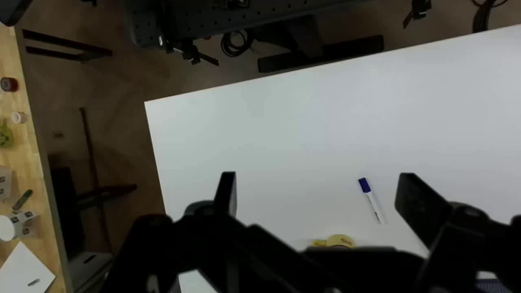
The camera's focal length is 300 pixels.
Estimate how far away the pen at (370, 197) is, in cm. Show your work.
Physical span ≈ 13.2 cm
Edges: (361, 178), (382, 224)
Span in the image = √((382 − 361)² + (224 − 178)²) = 51 px
Distance = focal length × physical span / span in the image = 300 × 13.2 / 51 = 77.6 cm
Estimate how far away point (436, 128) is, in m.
0.725
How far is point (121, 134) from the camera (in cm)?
195.7
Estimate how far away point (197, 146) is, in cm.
90.1
